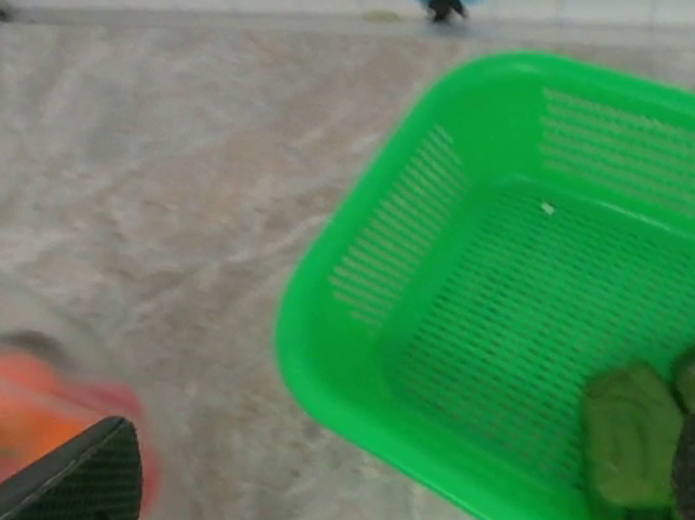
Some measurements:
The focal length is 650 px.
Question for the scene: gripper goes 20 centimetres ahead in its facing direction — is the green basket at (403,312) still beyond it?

Yes

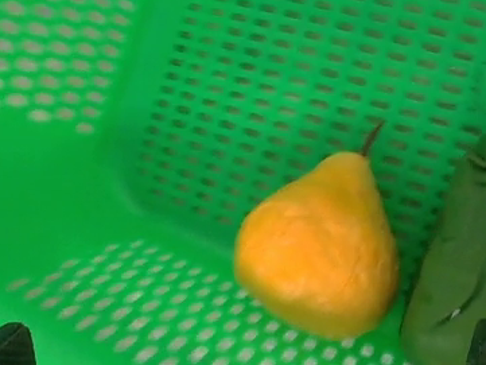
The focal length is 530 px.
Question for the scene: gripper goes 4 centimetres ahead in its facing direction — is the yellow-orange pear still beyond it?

Yes

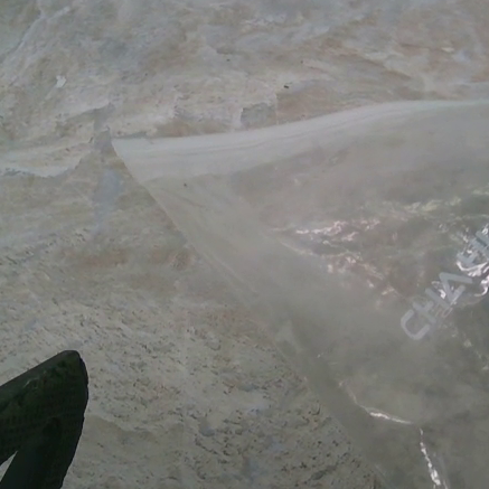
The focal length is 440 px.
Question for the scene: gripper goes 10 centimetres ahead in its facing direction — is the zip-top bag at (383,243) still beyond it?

No

